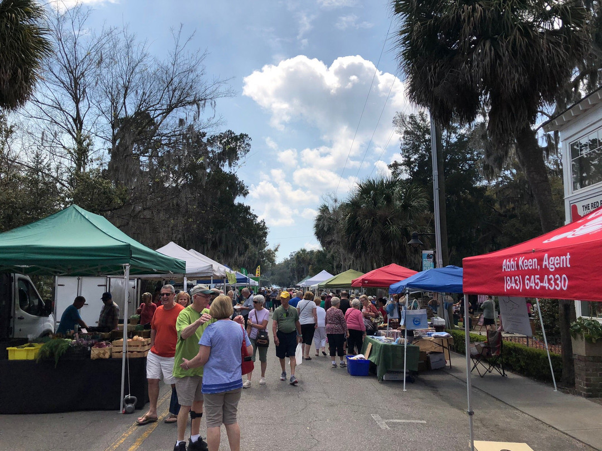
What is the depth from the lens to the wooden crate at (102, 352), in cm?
699.2
